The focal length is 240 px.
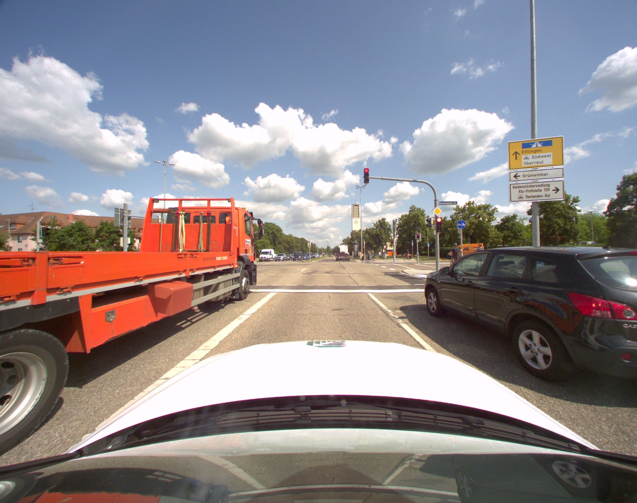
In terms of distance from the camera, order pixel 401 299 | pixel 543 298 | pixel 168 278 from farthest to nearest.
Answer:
pixel 401 299
pixel 168 278
pixel 543 298

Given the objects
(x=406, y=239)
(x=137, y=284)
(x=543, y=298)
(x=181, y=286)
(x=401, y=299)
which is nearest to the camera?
(x=543, y=298)

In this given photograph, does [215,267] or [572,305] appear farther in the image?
[215,267]

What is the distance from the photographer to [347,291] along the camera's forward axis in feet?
28.3

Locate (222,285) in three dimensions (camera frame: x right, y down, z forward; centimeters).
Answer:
(-244, 84, 578)

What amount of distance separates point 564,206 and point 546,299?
46.9m

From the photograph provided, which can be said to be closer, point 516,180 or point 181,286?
point 181,286

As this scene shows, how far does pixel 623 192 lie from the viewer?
33592mm

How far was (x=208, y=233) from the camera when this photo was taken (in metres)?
6.68

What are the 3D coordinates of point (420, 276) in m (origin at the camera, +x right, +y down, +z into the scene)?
(5.44, 1.44, 13.23)

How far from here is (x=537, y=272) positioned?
2978 millimetres

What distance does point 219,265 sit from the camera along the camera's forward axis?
5518mm

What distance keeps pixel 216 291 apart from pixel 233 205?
7.66ft

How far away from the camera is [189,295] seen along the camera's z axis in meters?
4.25

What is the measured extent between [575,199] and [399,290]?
4393cm

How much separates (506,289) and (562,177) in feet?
33.7

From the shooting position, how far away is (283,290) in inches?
351

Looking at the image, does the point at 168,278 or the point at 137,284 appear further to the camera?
the point at 168,278

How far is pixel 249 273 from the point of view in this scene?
813 cm

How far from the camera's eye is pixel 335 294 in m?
8.15

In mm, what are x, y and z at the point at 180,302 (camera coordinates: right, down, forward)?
(-2424, 890, 4069)

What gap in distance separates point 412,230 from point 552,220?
82.8 ft

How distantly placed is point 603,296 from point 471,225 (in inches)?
1672
